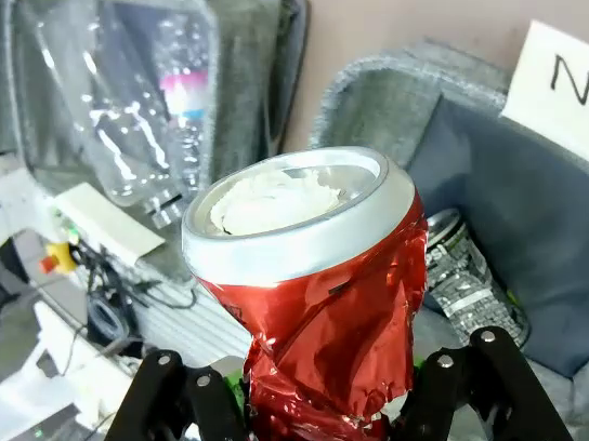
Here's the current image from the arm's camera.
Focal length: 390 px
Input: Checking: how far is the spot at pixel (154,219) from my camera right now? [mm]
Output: 359 mm
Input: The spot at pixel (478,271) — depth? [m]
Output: 0.232 m
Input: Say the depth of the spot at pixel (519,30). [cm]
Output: 18.9 cm
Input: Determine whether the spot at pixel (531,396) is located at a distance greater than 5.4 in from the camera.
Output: Nope
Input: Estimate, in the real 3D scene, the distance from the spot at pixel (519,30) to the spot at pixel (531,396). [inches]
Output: 8.1 in
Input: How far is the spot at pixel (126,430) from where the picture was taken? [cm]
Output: 8.6 cm
